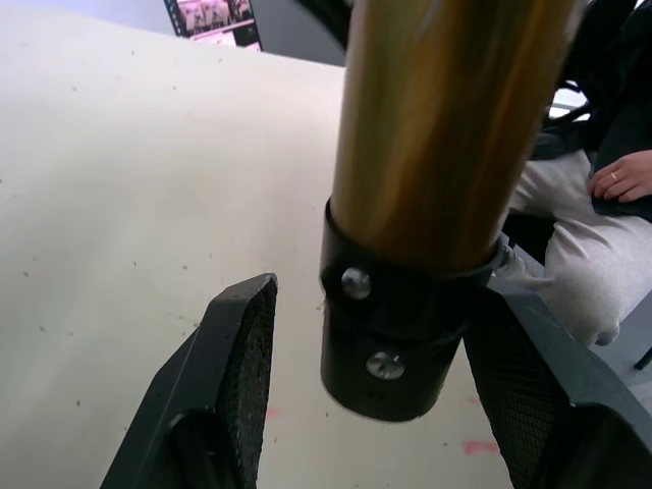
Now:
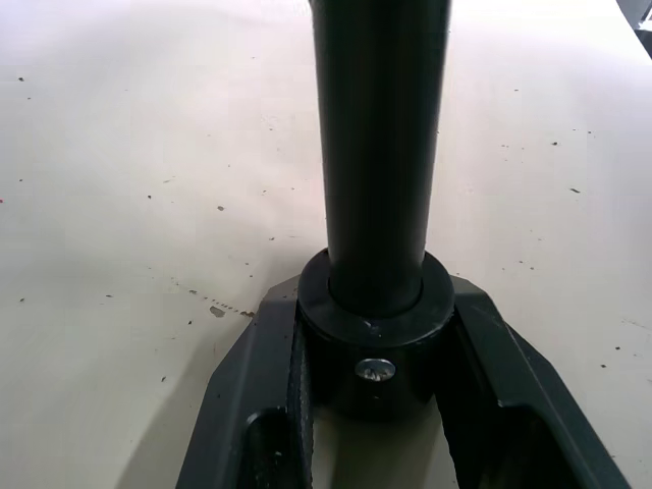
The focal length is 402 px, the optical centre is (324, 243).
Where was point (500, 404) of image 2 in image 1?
on the gripper
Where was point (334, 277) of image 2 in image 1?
on the gripper
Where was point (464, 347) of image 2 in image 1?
on the gripper
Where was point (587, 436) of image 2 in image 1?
on the gripper
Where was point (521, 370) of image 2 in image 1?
on the gripper
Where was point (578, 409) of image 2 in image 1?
on the gripper
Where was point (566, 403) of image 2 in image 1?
on the gripper
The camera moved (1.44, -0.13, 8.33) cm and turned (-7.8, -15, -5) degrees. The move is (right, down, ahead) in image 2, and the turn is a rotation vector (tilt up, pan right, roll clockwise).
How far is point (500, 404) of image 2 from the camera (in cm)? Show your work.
In image 1: it moves with the camera, so can't triangulate
Depth by eye ≈ 5.8 cm
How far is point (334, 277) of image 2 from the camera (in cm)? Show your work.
In image 1: it moves with the camera, so can't triangulate
Depth by eye ≈ 7.1 cm
